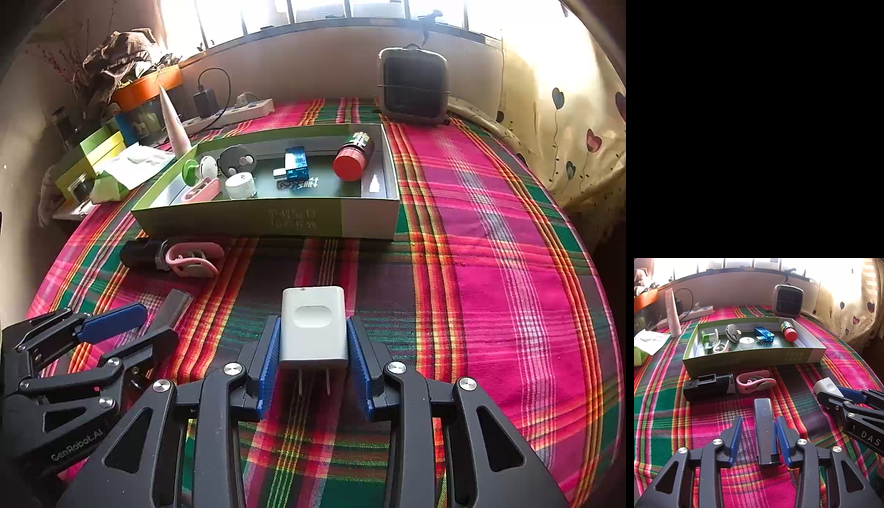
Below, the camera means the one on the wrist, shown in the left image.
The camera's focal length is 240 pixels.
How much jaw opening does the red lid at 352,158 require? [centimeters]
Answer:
About 3 cm.
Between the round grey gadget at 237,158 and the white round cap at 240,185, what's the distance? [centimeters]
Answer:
That's roughly 6 cm.
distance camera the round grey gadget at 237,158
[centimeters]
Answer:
Looks like 24 cm.
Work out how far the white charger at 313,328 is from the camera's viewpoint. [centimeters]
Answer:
The white charger at 313,328 sits about 11 cm away.
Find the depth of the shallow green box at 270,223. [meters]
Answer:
Looks like 0.17 m.
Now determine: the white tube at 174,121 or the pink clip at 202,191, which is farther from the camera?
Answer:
The white tube, I'd say.
